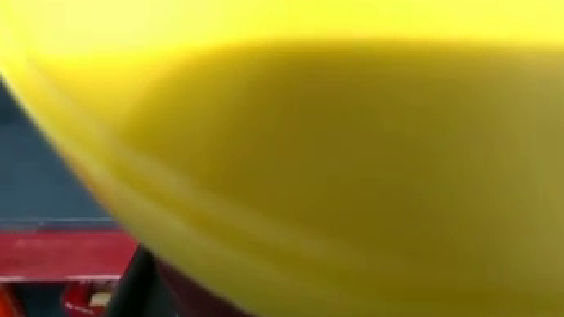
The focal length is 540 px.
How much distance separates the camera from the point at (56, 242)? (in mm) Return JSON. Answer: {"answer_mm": 369}
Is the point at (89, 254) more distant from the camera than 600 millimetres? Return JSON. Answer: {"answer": false}
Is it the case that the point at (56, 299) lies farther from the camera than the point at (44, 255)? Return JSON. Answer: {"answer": true}
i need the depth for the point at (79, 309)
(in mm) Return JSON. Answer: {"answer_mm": 662}
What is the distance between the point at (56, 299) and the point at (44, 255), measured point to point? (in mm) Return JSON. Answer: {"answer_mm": 443}
